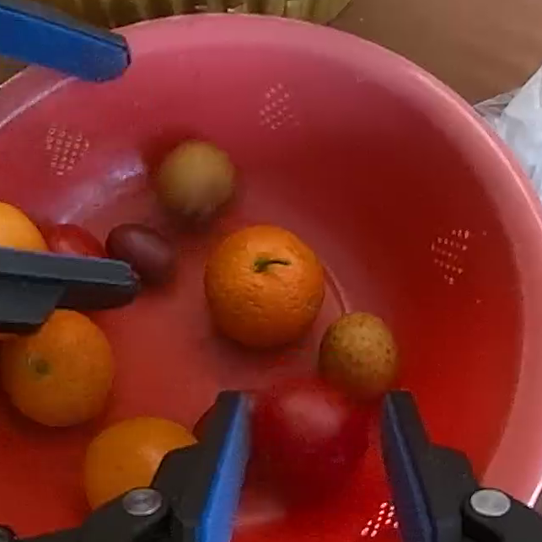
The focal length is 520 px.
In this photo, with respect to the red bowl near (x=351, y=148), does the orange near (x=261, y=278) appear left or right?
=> Left.
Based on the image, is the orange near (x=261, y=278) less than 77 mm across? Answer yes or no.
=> Yes.
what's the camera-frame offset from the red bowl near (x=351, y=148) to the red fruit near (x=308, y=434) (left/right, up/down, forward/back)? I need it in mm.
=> Left 14 mm / down 82 mm / back 44 mm.
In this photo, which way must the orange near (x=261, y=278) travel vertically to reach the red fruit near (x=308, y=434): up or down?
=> Down.
